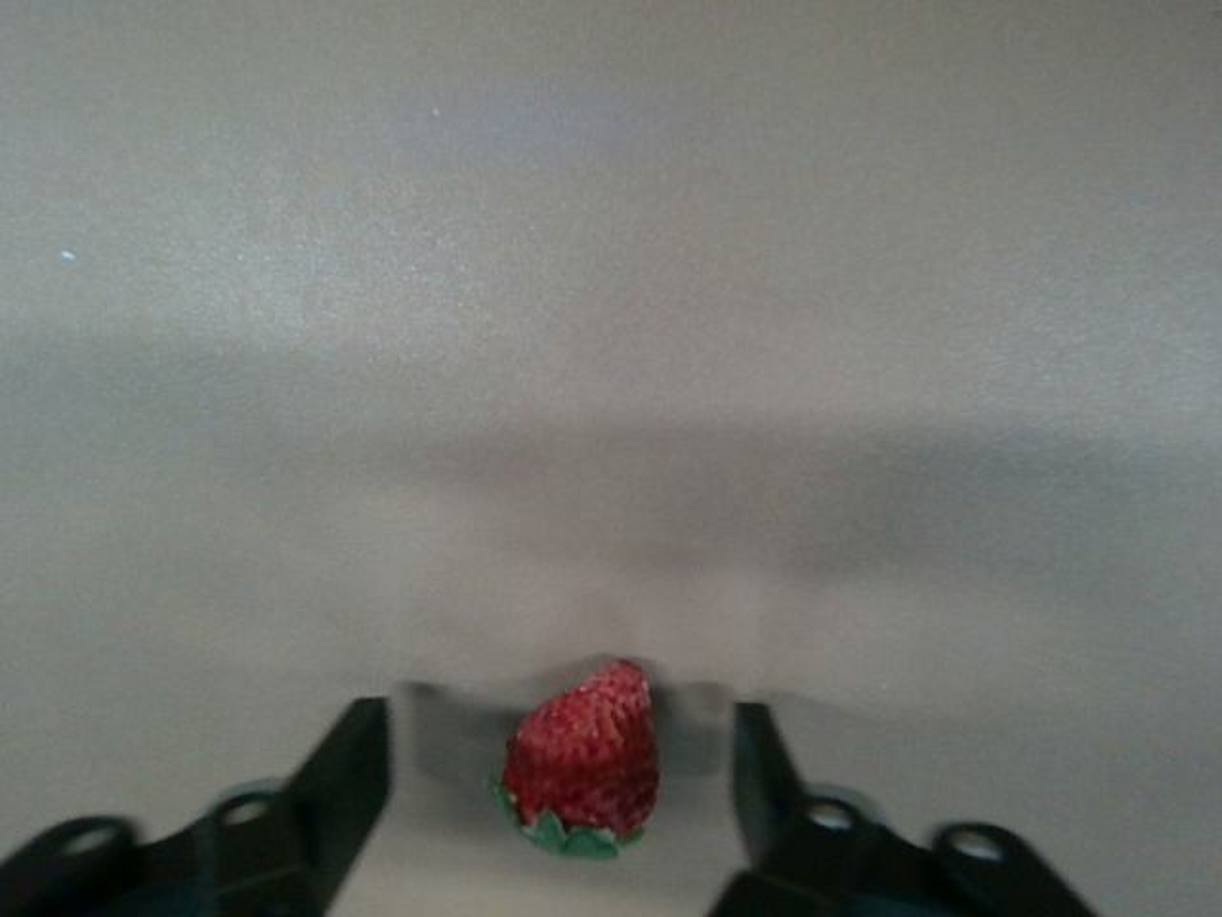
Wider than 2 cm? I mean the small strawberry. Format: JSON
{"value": true}

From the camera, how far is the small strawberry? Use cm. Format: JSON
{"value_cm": 14.0}

